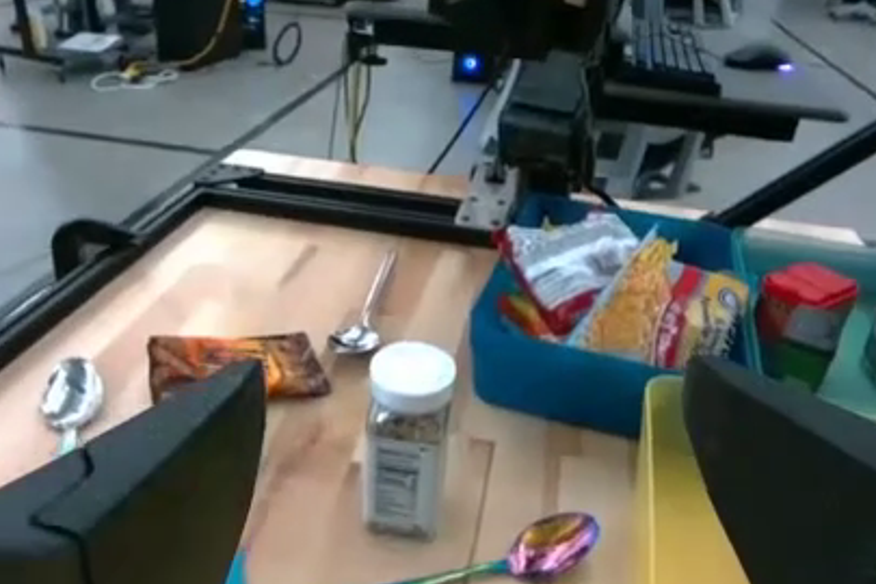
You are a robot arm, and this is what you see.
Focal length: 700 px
Prompt: Nearer to the end effector: the small jar located at (414, 366) or the blue bin located at (548, 379)?
[A] the blue bin [B] the small jar
Response: [B]

Prompt: How far do I shift left or right to line up with the shiny purple spoon located at (559, 539)?
[A] right: 6.9 cm [B] left: 6.9 cm
Response: [A]

Prompt: What's the image-vertical offset of the shiny purple spoon located at (559, 539) from the gripper's line in the wrist camera?
[A] down: 21.6 cm [B] up: 21.6 cm
Response: [A]

